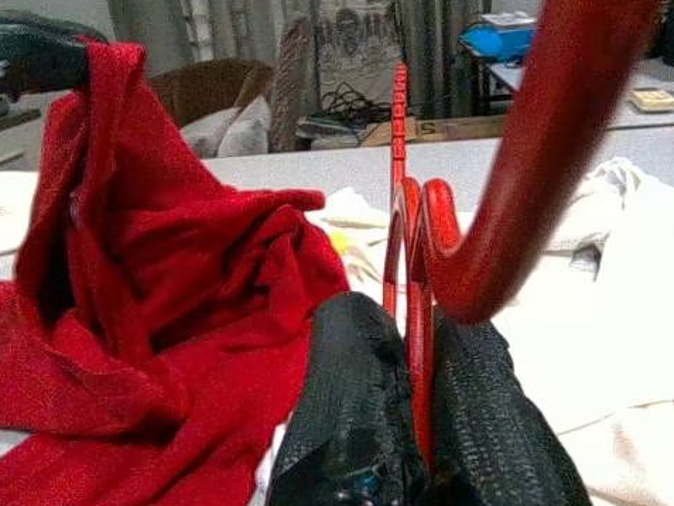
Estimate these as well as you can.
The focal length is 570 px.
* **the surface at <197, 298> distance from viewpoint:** 31.7 cm.
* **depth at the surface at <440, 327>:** 7.6 cm.
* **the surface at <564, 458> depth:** 6.0 cm.
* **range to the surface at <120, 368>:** 26.1 cm.
